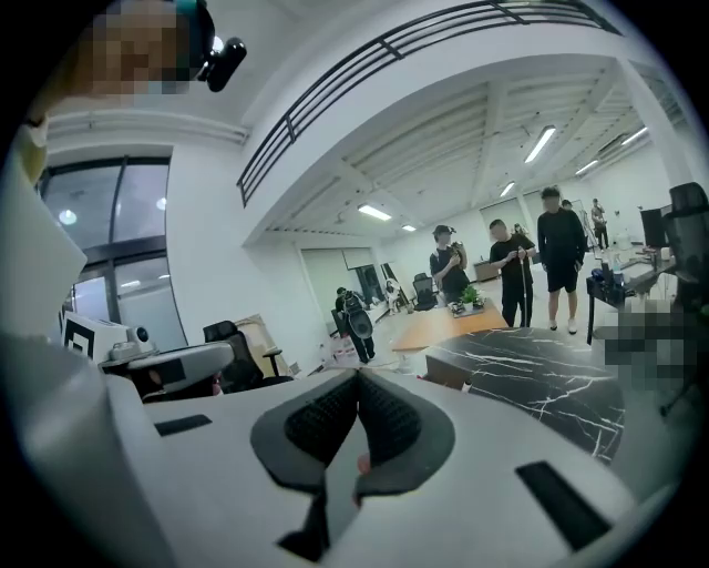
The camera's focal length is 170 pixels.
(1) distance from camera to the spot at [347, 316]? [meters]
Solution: 2.995
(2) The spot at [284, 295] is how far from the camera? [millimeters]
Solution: 3106
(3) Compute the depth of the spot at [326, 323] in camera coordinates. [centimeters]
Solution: 382.1
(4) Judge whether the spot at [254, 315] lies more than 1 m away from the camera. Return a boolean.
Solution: True
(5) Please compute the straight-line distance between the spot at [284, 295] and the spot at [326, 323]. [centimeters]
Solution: 120.6
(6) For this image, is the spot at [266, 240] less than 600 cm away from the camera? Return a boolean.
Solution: True
